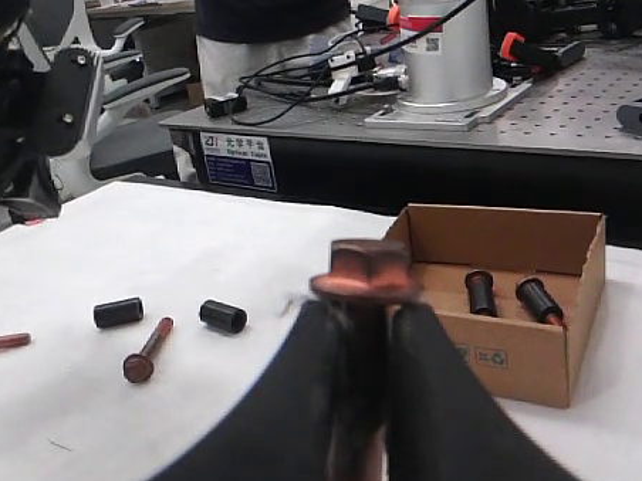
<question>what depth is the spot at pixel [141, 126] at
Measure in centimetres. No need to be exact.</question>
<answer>approx. 218 centimetres</answer>
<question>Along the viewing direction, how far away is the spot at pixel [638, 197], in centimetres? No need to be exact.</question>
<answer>approx. 55 centimetres</answer>
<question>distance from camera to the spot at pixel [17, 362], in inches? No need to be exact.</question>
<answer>approx. 21 inches</answer>
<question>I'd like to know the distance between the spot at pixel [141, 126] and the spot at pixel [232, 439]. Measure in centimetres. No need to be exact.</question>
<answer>approx. 220 centimetres</answer>
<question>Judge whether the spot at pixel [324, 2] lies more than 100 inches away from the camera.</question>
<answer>nope</answer>
